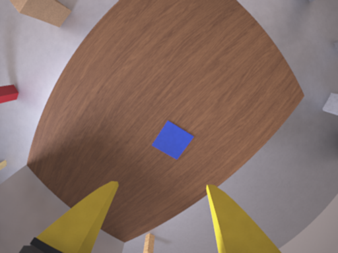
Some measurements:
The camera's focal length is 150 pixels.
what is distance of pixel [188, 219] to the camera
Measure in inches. 62.7
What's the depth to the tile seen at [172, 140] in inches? 13.3
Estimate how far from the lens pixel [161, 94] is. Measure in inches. 12.3
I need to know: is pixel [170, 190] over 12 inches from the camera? yes
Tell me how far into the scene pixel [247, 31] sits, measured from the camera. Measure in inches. 10.4
